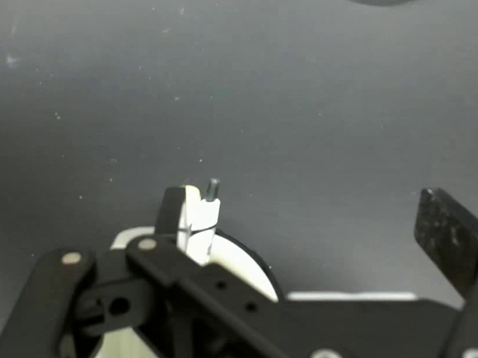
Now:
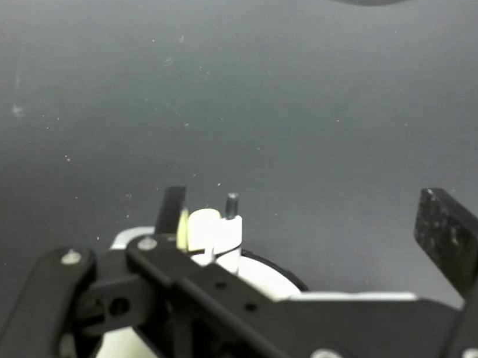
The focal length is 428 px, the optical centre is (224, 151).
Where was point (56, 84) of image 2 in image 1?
[53, 39]
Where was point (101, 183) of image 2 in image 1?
[88, 145]
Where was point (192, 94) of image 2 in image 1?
[185, 69]
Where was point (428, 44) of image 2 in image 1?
[415, 51]
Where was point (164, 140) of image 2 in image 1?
[153, 111]
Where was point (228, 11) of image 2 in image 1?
out of view
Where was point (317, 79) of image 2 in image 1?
[306, 70]
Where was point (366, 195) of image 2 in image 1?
[335, 187]
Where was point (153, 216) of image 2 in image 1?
[136, 183]
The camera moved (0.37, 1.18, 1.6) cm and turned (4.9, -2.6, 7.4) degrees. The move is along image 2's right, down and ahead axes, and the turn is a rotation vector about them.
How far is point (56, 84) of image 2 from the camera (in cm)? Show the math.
Same point in image 1: (53, 39)
Lens distortion: small
With the camera's turn undone = (53, 39) rotated by (-4.9, 2.6, -7.4) degrees = (67, 100)
Shift in y = 100 - 84 = 16 px
Pixels from centre = 100 - 151 = -51 px
Depth = (focal length * move down - pixels from centre * move ahead) / shift = (428 * 1.18 - (-51) * 1.6) / 16 = (505.04 - (-81.6)) / 16 = 586.64 / 16 = 36.7 cm
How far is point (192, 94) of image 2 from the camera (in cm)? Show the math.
Same point in image 1: (185, 69)
Lens distortion: small
With the camera's turn undone = (185, 69) rotated by (-4.9, 2.6, -7.4) degrees = (197, 111)
Shift in y = 111 - 94 = 17 px
Pixels from centre = 111 - 151 = -40 px
Depth = (focal length * move down - pixels from centre * move ahead) / shift = (428 * 1.18 - (-40) * 1.6) / 17 = (505.04 - (-64)) / 17 = 569.04 / 17 = 33.5 cm
